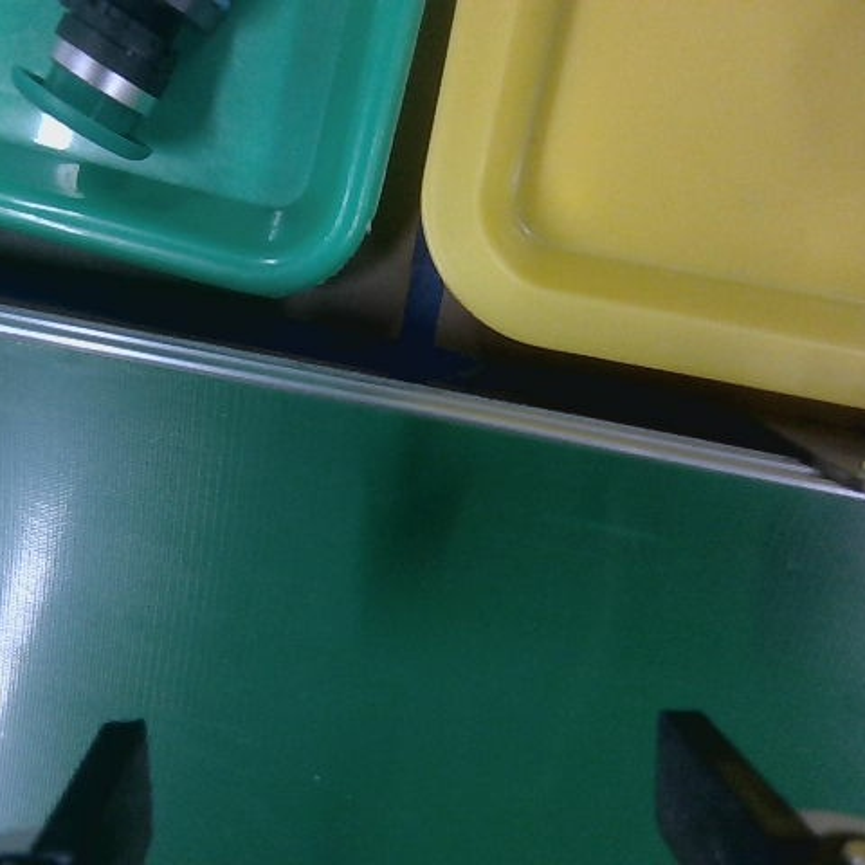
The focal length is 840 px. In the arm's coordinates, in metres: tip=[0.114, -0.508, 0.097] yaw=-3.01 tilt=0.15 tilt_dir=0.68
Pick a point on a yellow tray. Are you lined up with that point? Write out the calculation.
Yellow tray: pixel (665, 184)
Where the gripper would land: (405, 654)
Error right in the image ≈ 0.067 m
Error up in the image ≈ 0.108 m
Image right, in the arm's axes = (cos(yaw), sin(yaw)) = (cos(-3.01), sin(-3.01)) = (-0.991, -0.131)
Image up, in the arm's axes = (-sin(yaw), cos(yaw)) = (0.131, -0.991)
Move = error right × image right + error up × image up = 0.067 × (-0.991, -0.131) + 0.108 × (0.131, -0.991) = (-0.052, -0.116) m
Goal = tip + move = (0.114, -0.508) + (-0.052, -0.116) = (0.062, -0.624) m
Length of the move = √((-0.052)² + (-0.116)²) = 0.127 m
Lined up (within 0.02 m)? 0.127 ≥ 0.02, so no
